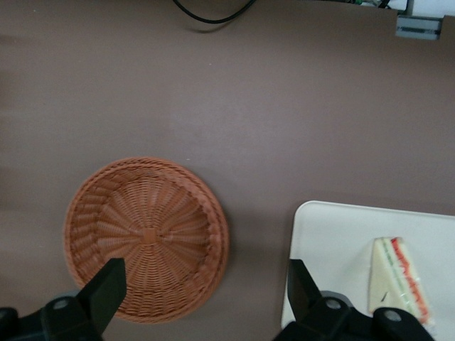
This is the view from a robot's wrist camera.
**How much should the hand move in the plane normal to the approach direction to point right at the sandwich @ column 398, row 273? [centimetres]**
right: 28.9 centimetres, down: 15.5 centimetres

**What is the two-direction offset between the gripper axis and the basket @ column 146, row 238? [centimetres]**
left: 14.2 centimetres, down: 12.5 centimetres

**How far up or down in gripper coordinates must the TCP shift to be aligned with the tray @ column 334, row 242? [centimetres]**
down: 13.0 centimetres

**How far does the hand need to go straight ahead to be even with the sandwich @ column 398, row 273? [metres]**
about 0.260 metres

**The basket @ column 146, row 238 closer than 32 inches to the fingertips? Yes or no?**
yes

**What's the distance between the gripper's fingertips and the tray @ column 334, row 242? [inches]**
about 16.0 inches

